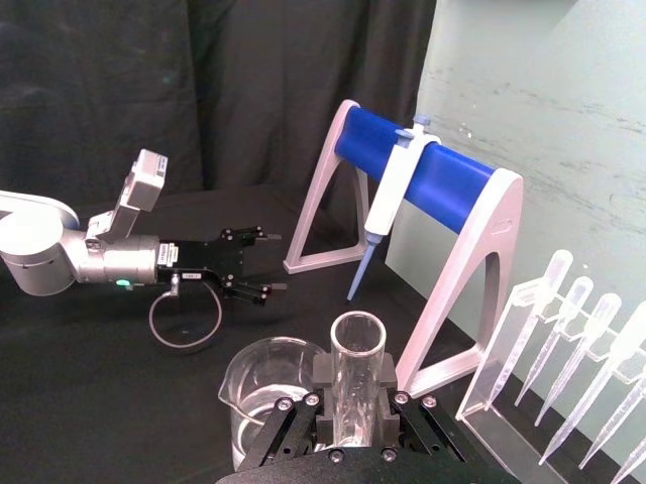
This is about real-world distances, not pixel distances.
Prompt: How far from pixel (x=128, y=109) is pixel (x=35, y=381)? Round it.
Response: 50 cm or so.

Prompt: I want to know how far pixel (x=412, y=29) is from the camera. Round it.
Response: 82 cm or so.

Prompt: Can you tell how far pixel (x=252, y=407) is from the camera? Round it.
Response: Looks like 39 cm.

